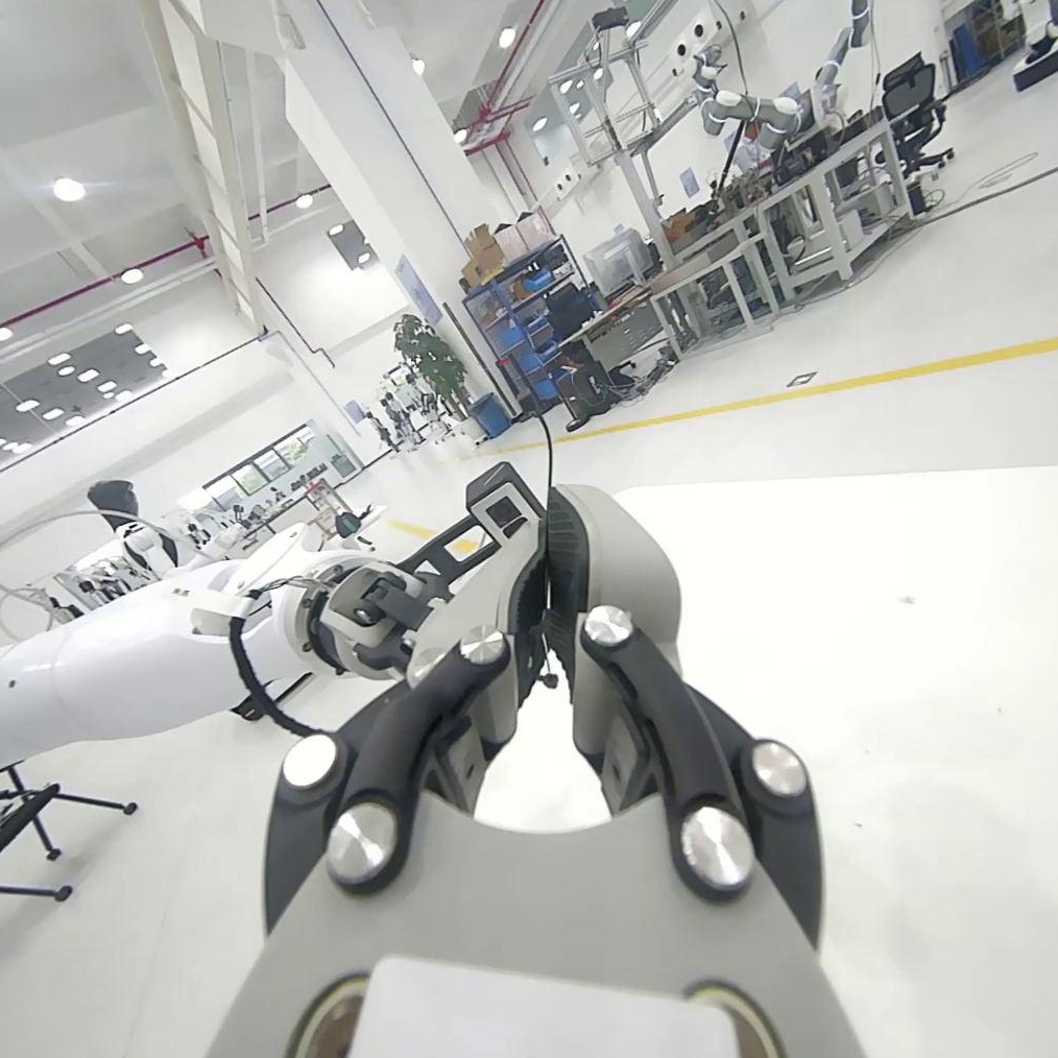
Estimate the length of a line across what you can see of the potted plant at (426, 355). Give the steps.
Real span ~ 125.9 cm
Opposite edges: (397, 323), (470, 401)
Span in the image = sqrt((470 - 397)**2 + (401 - 323)**2) = 107 px
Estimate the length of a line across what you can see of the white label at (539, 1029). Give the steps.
Real span ~ 3.6 cm
Opposite edges: (357, 1029), (732, 1029)
Span in the image = 732 - 357 = 375 px
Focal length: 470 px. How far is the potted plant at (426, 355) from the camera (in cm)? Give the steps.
Depth = focal length * real span / span in the image = 470 * 125.9 / 107 = 553.0 cm
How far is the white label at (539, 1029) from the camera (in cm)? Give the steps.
Depth = focal length * real span / span in the image = 470 * 3.6 / 375 = 4.5 cm
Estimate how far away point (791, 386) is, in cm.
250.8
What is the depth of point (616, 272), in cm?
416.7
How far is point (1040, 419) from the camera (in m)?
1.41
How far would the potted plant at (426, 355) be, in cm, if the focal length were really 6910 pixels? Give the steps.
Depth = focal length * real span / span in the image = 6910 * 125.9 / 107 = 8130.6 cm
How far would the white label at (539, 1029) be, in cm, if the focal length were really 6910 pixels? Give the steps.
Depth = focal length * real span / span in the image = 6910 * 3.6 / 375 = 66.3 cm
